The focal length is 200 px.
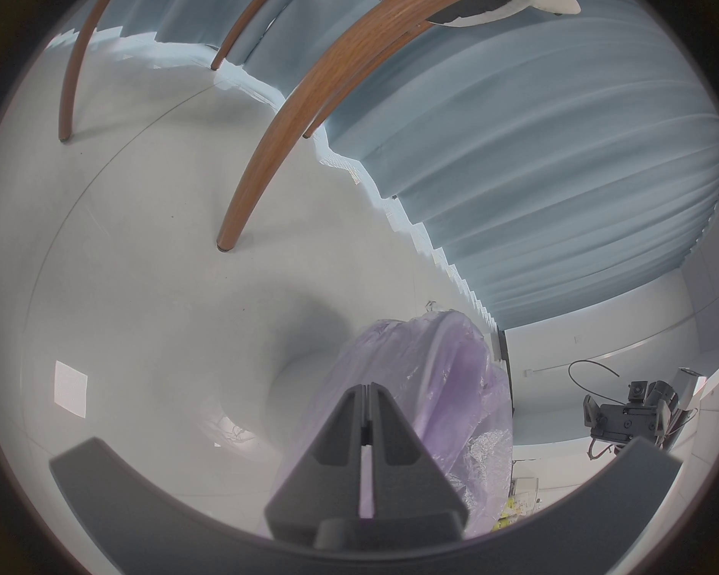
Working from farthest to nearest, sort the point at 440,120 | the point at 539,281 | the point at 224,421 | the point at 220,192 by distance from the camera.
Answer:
1. the point at 539,281
2. the point at 440,120
3. the point at 220,192
4. the point at 224,421

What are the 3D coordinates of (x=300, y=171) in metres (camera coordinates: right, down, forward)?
(-0.142, -0.278, 0.419)

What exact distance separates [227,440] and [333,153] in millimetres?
717

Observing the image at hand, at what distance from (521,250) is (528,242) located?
0.245 ft

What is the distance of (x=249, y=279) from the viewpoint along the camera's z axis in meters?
0.276

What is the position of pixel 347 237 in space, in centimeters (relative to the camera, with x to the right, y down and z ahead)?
(-2.9, -12.4, 48.1)

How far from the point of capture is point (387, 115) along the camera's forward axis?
1.336 ft

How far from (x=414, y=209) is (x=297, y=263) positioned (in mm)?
537

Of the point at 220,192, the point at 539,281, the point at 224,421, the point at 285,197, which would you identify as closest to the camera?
the point at 224,421

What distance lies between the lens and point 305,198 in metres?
0.409

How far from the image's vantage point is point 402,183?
56.7 cm

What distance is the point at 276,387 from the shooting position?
0.255 meters

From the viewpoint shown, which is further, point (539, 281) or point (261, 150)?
point (539, 281)

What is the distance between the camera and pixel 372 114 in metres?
0.397

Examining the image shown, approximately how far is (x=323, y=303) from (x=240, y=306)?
154mm

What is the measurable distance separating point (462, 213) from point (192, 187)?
869 millimetres

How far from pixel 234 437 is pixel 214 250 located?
0.257 m

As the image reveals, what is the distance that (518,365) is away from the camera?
1.938 m

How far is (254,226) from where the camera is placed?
30.3 cm

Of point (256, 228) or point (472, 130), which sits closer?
point (256, 228)

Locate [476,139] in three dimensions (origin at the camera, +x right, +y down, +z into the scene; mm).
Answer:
(312, -394, 399)

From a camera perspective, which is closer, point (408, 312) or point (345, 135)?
point (345, 135)

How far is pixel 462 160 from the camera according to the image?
54.0cm
